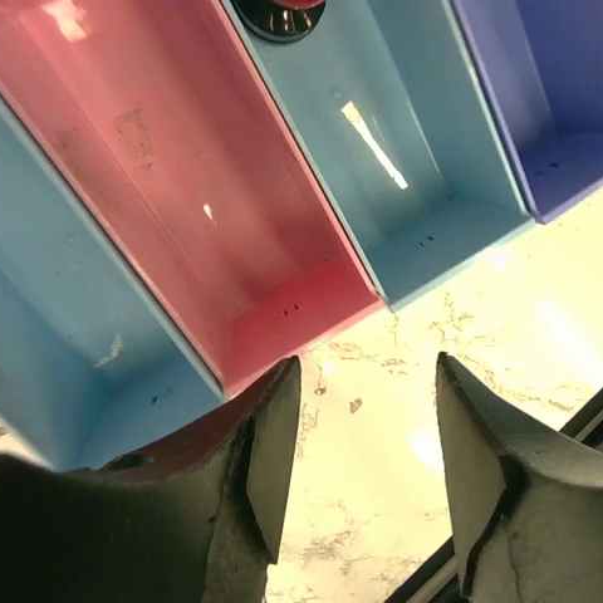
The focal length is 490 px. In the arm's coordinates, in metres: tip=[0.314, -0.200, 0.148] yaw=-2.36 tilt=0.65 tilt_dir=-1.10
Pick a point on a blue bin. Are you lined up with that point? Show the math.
Blue bin: at (560, 65)
Where the gripper would land if it went straight down: (331, 305)
Gap right in the image ≈ 0.127 m
Gap up in the image ≈ 0.108 m
Image right, in the arm's axes = (cos(yaw), sin(yaw)) = (cos(-2.36), sin(-2.36)) = (-0.710, -0.704)
Image up, in the arm's axes = (-sin(yaw), cos(yaw)) = (0.704, -0.710)
Move = gap right · image right + gap up · image up = 0.127 · (-0.710, -0.704) + 0.108 · (0.704, -0.710) = (-0.014, -0.166) m
New position = tip + move = (0.314, -0.200) + (-0.014, -0.166) = (0.300, -0.366) m
Distance to move = √((-0.014)² + (-0.166)²) = 0.167 m
Lined up (within 0.02 m)? 0.167 ≥ 0.02, so no
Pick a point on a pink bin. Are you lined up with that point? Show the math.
Pink bin: at (142, 94)
Where the gripper would land if it went straight down: (331, 305)
Gap right in the image ≈ -0.077 m
Gap up in the image ≈ 0.090 m
Image right, in the arm's axes = (cos(yaw), sin(yaw)) = (cos(-2.36), sin(-2.36)) = (-0.710, -0.704)
Image up, in the arm's axes = (-sin(yaw), cos(yaw)) = (0.704, -0.710)
Move = gap right · image right + gap up · image up = -0.077 · (-0.710, -0.704) + 0.090 · (0.704, -0.710) = (0.118, -0.010) m
New position = tip + move = (0.314, -0.200) + (0.118, -0.010) = (0.432, -0.210) m
Distance to move = √(0.118² + (-0.010)²) = 0.118 m
Lined up (within 0.02 m)? 0.118 ≥ 0.02, so no
